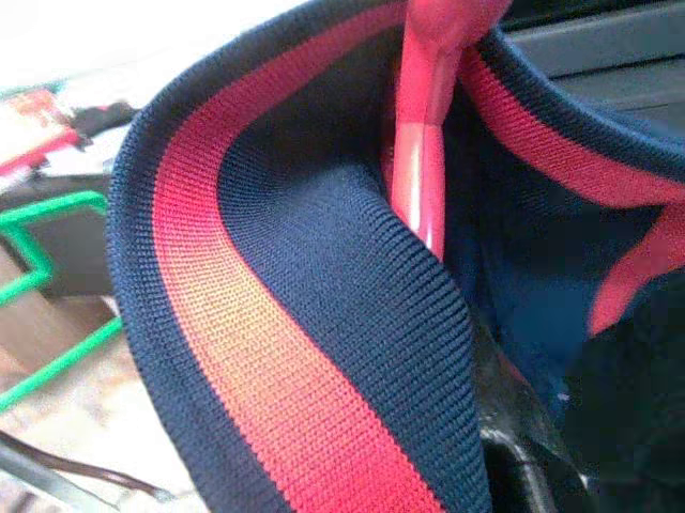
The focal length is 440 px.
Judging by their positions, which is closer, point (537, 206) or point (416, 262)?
point (416, 262)

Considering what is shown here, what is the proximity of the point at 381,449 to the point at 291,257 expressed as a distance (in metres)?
0.03

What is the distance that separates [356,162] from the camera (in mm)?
80

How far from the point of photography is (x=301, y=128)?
0.248 ft

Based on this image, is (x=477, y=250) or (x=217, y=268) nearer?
(x=217, y=268)

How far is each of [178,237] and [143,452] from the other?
3.269 feet

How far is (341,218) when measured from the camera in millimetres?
72

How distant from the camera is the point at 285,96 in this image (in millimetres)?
69

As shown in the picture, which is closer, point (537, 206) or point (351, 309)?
point (351, 309)

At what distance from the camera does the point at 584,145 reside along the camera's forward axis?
66 millimetres

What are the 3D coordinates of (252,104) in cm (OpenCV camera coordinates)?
(-1.5, -2.3, 6.7)

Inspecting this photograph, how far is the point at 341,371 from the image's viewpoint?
2.31 inches

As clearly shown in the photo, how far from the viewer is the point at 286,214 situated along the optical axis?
0.08 meters

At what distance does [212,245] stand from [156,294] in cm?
1.2

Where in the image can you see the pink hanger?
[421,161]

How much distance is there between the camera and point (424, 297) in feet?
0.20

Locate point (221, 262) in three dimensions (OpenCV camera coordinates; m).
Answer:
(-0.020, 0.001, 0.069)

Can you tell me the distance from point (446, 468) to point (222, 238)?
0.05 m
